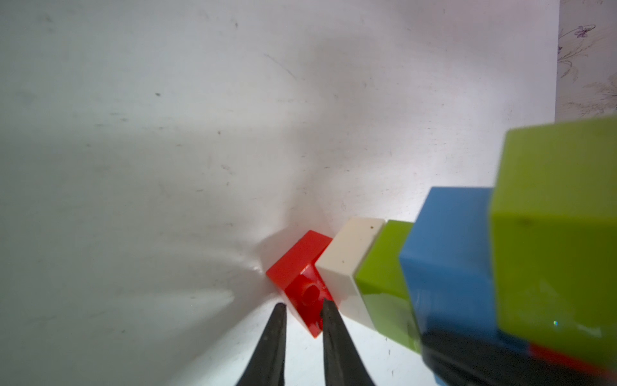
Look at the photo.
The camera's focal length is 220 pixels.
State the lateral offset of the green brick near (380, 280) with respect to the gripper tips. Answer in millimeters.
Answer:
25 right
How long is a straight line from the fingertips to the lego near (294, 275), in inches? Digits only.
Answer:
0.8
